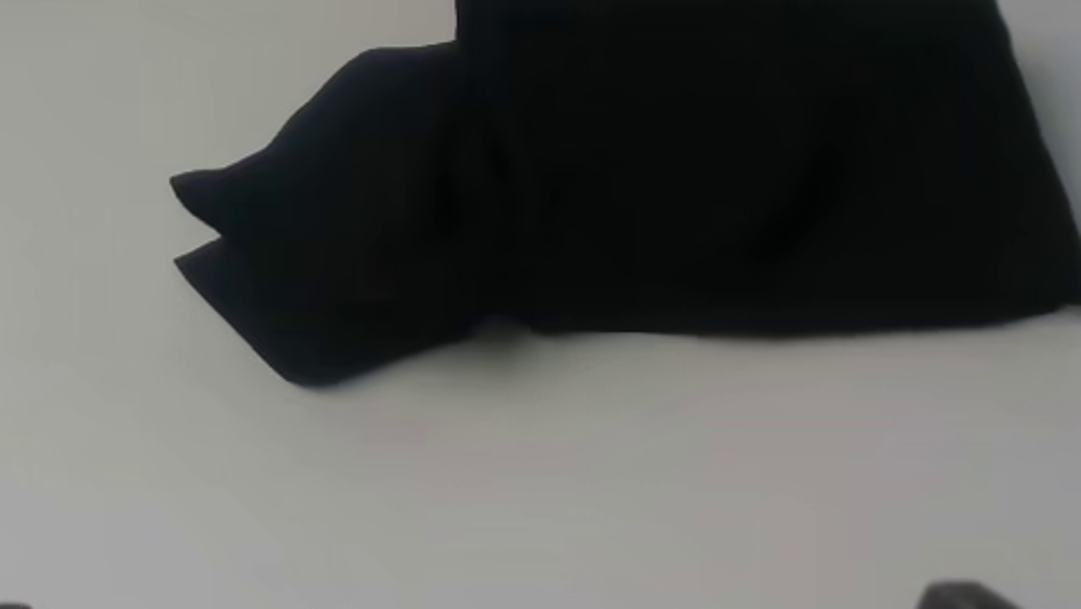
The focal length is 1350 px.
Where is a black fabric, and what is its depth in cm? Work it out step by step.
Position in the image: (785, 143)
Opposite edges: (177, 191), (1032, 115)
Apparent size = sqrt((1032 - 177)**2 + (191 - 115)**2) = 858 px
True size ~ 31.4 cm
Distance from the camera = focal length * true size / apparent size = 1350 * 31.4 / 858 = 49.4 cm
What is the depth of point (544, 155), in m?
0.487
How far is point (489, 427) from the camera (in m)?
0.458
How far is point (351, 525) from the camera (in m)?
0.434
